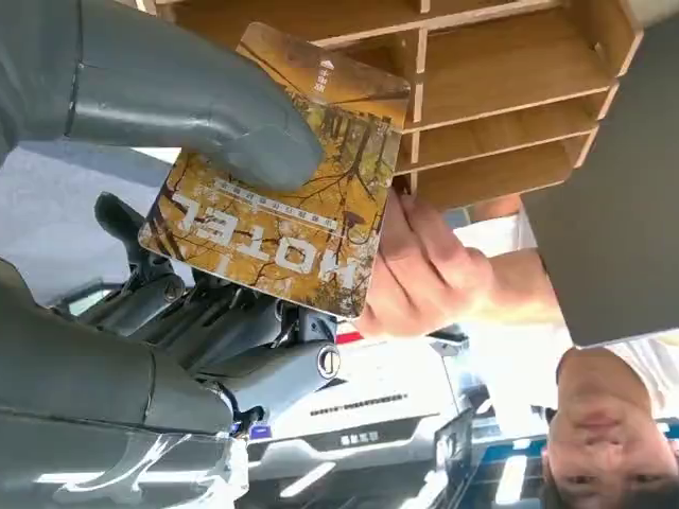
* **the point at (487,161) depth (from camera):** 25.6 cm
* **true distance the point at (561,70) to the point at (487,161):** 5.7 cm
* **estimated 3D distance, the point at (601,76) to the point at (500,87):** 4.4 cm
